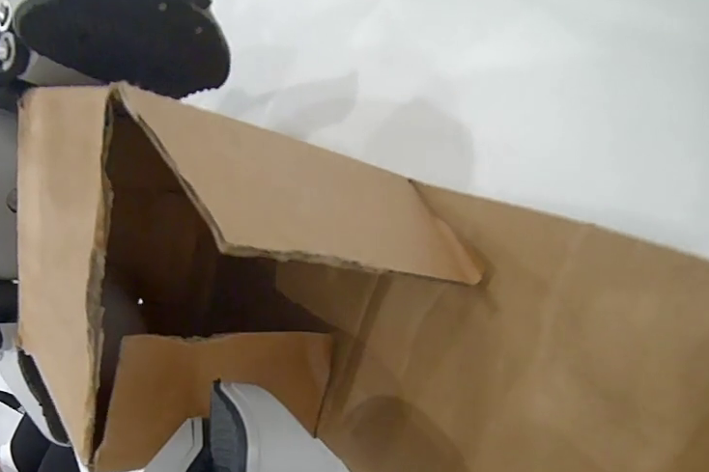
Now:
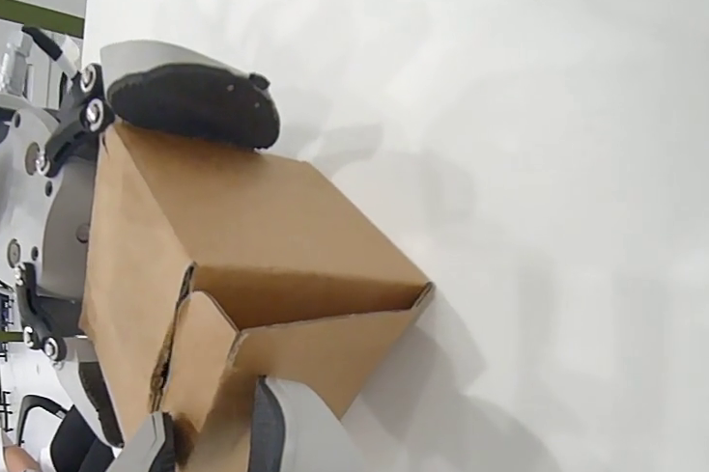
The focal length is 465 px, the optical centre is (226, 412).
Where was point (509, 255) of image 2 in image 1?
[512, 168]
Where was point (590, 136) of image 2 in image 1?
[606, 17]
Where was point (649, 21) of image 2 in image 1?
out of view
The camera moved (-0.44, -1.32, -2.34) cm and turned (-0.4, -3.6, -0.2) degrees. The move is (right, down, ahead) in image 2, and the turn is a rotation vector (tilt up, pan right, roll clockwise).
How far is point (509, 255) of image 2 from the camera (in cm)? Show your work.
Same point in image 1: (512, 168)
Lens distortion: too large to triangulate
Estimated depth ≈ 11.6 cm
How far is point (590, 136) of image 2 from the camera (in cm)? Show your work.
Same point in image 1: (606, 17)
Lens distortion: too large to triangulate
Estimated depth ≈ 9.6 cm
